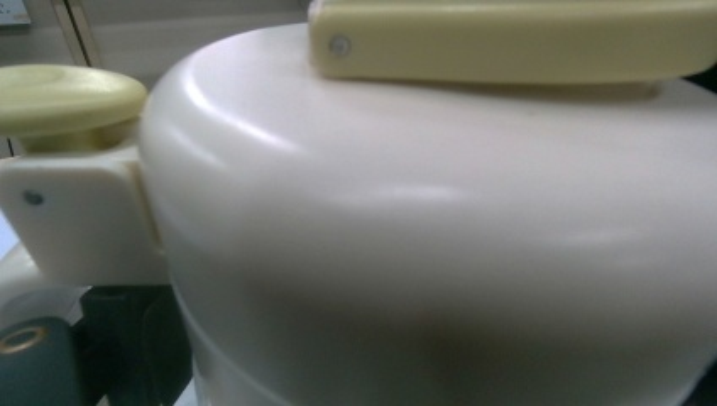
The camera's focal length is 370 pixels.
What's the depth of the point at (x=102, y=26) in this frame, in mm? 1053 mm.
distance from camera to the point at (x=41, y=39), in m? 0.980 m.
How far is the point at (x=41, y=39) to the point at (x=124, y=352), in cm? 130.3 cm.
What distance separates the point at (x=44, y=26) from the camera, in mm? 972 mm.
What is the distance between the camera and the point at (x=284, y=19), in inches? 54.3 in.
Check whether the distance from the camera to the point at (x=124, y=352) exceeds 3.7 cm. Yes.
